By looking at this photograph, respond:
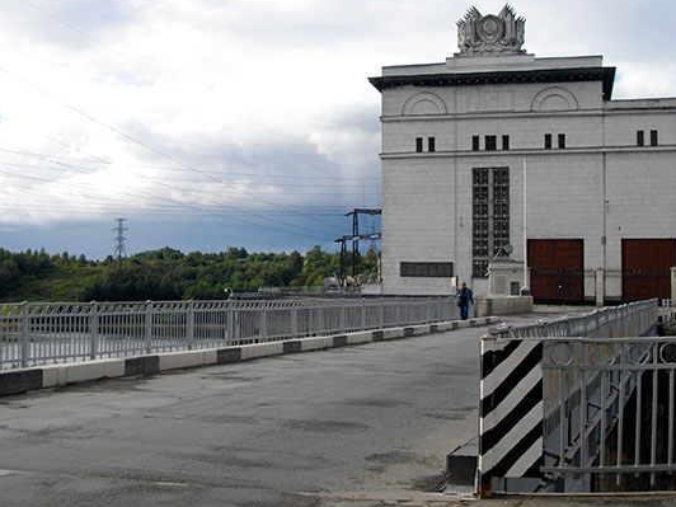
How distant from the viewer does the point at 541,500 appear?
20.1ft

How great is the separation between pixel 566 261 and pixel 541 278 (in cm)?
277

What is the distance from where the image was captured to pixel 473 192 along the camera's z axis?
238ft

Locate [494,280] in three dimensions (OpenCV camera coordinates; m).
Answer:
(10.11, 1.72, 53.41)

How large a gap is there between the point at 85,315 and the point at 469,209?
60.2 meters

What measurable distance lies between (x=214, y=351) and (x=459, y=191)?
2268 inches

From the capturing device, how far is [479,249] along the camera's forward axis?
7178cm

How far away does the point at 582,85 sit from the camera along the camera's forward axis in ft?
233

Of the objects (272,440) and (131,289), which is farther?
(131,289)

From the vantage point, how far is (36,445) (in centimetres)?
808

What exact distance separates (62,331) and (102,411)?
374 centimetres

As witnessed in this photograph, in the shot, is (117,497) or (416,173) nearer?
(117,497)

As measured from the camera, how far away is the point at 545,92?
71.5 meters

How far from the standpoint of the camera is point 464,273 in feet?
235

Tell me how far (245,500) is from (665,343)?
3638 mm

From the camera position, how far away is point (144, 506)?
19.2ft

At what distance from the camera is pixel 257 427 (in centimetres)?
928

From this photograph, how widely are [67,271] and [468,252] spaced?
36.5 m

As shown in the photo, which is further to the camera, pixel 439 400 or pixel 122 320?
pixel 122 320

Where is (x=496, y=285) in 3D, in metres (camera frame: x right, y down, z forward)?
(10.19, 2.04, 53.41)

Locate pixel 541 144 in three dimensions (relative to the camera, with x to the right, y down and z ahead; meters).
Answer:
(17.59, -9.44, 71.52)

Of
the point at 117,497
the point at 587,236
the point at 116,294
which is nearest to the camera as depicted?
the point at 117,497

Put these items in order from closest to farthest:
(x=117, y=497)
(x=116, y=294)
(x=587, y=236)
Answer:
(x=117, y=497) < (x=116, y=294) < (x=587, y=236)
